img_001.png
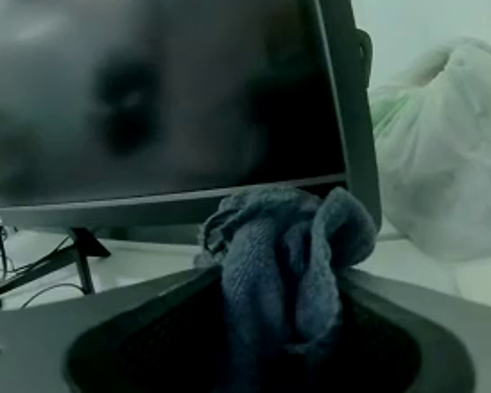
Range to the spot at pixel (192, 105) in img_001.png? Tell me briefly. Maybe 117 mm.
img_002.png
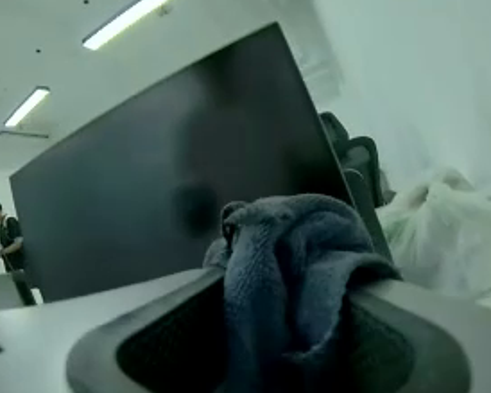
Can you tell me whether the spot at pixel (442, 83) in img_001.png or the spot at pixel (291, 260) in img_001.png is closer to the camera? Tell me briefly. The spot at pixel (291, 260) in img_001.png sits closer.
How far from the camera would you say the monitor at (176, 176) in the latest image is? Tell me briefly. 356 mm.
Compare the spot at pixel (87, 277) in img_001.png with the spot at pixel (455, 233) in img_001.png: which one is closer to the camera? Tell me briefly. The closer one is the spot at pixel (455, 233) in img_001.png.
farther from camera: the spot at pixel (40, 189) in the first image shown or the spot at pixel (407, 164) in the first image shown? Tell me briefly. The spot at pixel (407, 164) in the first image shown is further.
